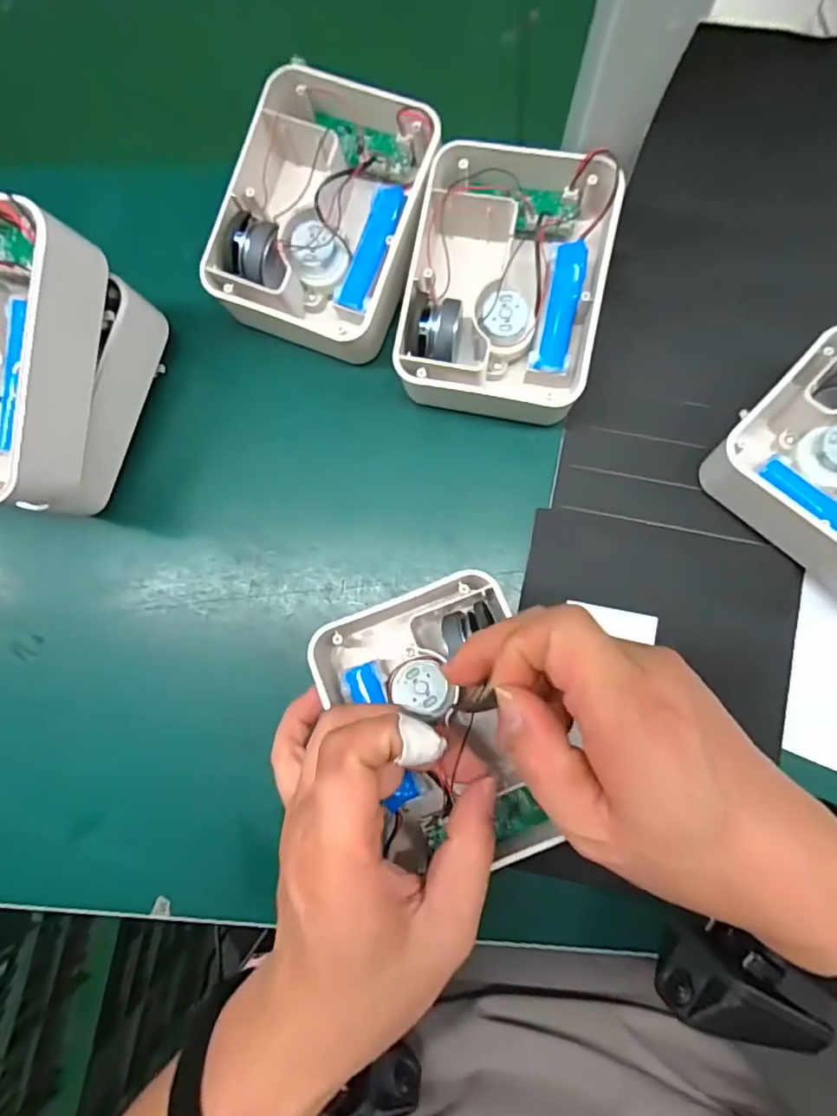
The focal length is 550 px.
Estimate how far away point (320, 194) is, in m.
0.280
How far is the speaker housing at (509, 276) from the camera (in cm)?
29.9
